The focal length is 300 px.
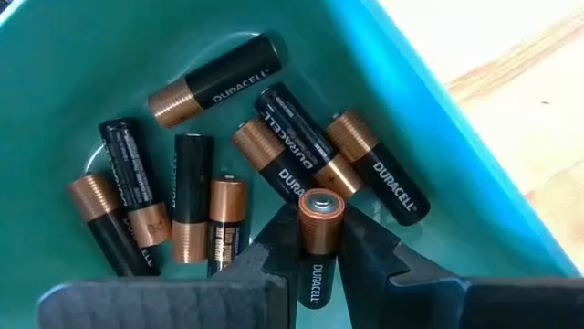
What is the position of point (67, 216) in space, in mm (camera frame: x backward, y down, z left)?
(-108, 18, 84)

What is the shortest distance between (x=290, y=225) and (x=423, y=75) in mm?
52

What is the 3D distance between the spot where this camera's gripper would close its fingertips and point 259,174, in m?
0.029

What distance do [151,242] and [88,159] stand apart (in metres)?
0.038

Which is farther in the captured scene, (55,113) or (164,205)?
(164,205)

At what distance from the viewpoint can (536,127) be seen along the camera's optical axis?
0.117 m

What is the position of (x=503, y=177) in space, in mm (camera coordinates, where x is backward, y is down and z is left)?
(-71, 3, -51)

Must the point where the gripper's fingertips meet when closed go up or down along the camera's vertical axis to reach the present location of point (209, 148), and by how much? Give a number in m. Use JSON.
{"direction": "up", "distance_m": 0.026}

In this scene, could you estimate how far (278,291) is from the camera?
0.045 meters

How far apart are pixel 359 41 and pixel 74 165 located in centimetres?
10.7

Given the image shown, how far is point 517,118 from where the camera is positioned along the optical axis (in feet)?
0.382

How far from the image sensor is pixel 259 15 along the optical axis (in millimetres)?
102

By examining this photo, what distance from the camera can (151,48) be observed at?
95 millimetres

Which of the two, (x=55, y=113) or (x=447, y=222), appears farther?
(x=447, y=222)

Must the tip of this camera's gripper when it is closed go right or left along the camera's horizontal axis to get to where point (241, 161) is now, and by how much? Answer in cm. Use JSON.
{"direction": "left", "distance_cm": 3.0}

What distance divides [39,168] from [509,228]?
0.147 meters

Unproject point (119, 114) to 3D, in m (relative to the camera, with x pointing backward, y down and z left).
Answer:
(-0.104, -0.019, 0.062)

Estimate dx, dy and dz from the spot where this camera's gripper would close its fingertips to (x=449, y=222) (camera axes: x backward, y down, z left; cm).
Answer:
(-0.6, 0.3, -5.1)

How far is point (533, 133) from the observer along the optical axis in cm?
11.7

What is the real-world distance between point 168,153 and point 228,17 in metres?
0.053

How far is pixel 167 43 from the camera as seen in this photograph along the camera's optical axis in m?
0.097

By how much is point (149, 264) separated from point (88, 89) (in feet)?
0.219

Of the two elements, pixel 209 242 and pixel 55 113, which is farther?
pixel 209 242

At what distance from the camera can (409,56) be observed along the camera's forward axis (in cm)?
6.9

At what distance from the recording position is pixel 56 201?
10.5cm
